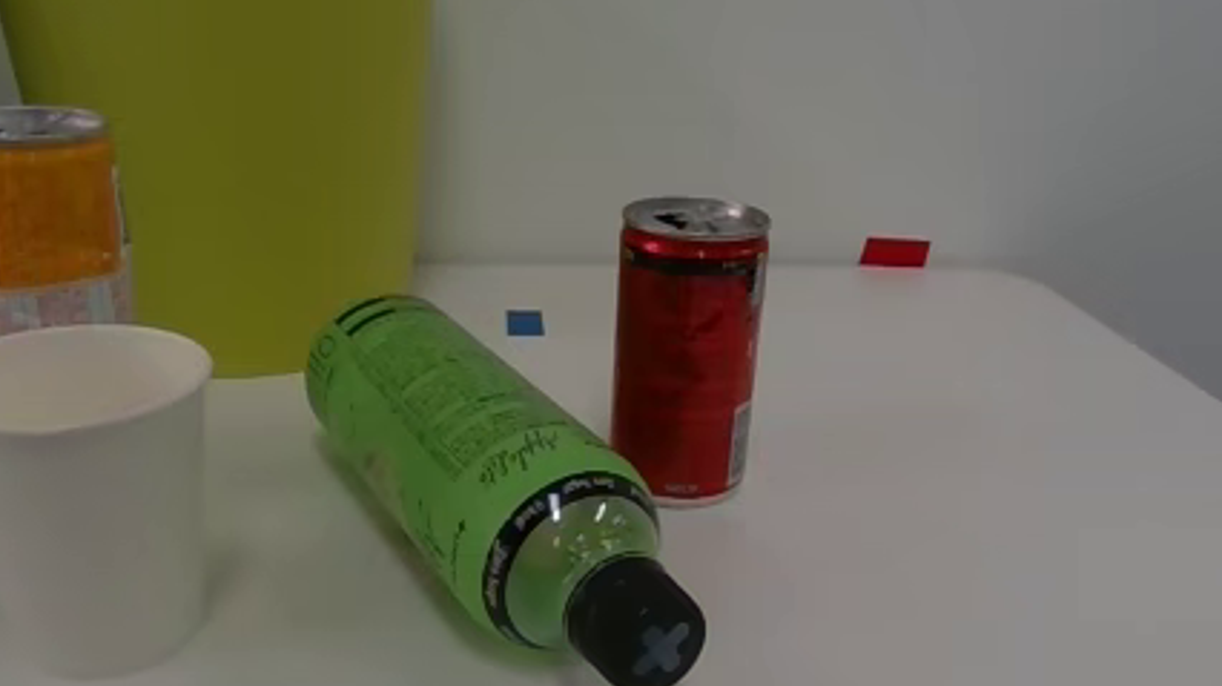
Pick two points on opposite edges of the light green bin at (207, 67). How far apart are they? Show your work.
True size ≈ 16.8 cm
Edges: (17, 77), (424, 104)
Apparent size = sqrt((424 - 17)^2 + (104 - 77)^2) = 408 px
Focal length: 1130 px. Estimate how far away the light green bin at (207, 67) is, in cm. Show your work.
Distance = focal length * true size / apparent size = 1130 * 16.8 / 408 = 46.5 cm
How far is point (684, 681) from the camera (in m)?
0.327
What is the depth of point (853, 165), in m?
0.691
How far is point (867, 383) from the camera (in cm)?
54.2
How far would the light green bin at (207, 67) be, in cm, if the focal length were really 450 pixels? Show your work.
Distance = focal length * true size / apparent size = 450 * 16.8 / 408 = 18.5 cm
